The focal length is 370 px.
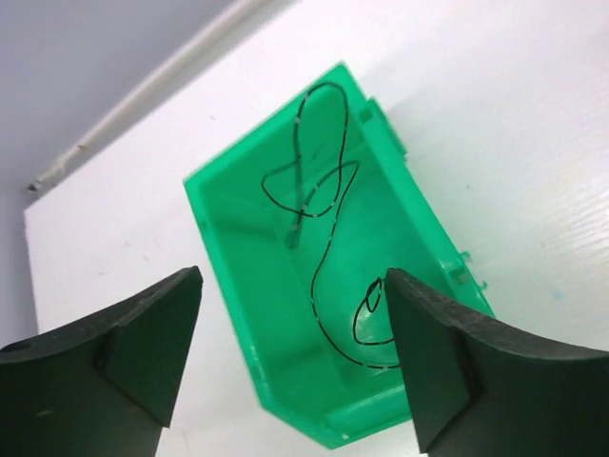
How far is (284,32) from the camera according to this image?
310 millimetres

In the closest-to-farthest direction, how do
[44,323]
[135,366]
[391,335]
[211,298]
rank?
[135,366]
[391,335]
[211,298]
[44,323]

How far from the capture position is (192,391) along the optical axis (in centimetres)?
30.7

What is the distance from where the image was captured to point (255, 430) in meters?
0.276

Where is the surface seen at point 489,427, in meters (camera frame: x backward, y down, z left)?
(-0.068, 0.036, -0.034)

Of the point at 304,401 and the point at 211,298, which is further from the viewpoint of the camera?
the point at 211,298

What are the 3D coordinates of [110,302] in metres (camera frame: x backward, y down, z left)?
(-0.367, 0.068, 0.195)

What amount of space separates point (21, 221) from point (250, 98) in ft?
1.216

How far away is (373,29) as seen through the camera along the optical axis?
0.273m

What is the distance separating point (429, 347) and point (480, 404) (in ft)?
0.093

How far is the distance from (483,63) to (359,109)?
0.111m

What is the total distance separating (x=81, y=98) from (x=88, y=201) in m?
0.108

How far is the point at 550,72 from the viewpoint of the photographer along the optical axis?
21.7cm

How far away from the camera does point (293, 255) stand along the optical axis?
0.898 ft

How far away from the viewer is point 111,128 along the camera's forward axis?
41.6 cm

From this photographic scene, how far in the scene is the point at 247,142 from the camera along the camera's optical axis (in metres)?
0.216

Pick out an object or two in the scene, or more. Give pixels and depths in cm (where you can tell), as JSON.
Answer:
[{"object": "green bin", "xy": [238, 276], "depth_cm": 21.7}, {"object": "black wire", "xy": [314, 281]}]

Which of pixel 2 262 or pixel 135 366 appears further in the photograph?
pixel 2 262
